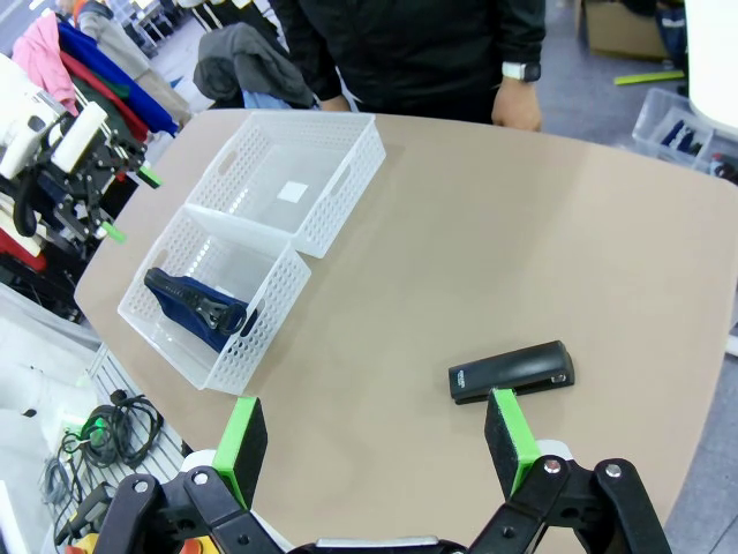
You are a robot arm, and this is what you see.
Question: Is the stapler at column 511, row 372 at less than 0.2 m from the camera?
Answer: no

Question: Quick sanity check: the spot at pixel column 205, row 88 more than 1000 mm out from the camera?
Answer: yes

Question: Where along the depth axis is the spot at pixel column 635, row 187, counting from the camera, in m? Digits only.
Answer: 0.419

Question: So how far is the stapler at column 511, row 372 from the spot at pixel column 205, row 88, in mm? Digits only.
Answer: 2385

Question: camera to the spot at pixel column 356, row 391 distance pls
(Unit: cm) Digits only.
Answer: 45.4

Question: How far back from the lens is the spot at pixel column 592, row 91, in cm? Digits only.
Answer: 164.9

